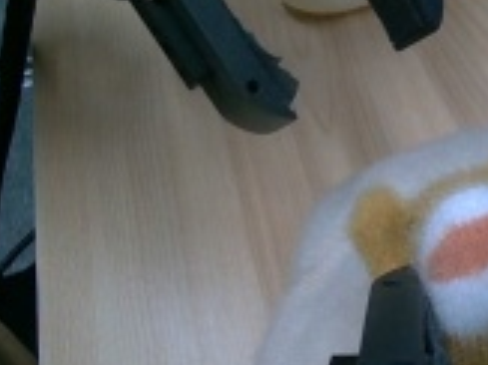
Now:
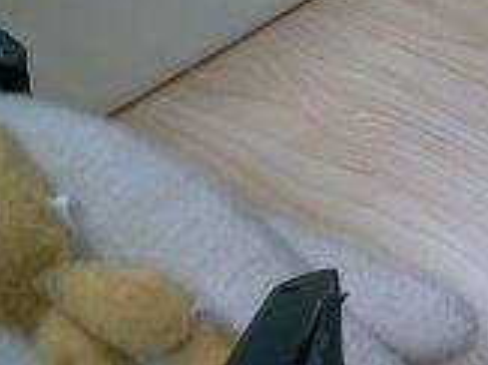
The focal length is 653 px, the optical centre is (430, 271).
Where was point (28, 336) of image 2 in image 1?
moved
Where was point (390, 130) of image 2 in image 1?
out of view
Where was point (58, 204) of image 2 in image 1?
moved
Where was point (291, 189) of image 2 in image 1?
out of view
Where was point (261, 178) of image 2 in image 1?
out of view
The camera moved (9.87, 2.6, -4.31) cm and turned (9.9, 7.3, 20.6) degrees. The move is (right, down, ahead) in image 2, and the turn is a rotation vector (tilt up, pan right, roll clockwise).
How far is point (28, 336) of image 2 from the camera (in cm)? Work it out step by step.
Match in image 1: it moved, so can't triangulate
Depth by eye ~ 14.9 cm
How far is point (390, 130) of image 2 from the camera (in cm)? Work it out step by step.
Match in image 1: out of view, so can't triangulate
Depth by eye ~ 31.4 cm
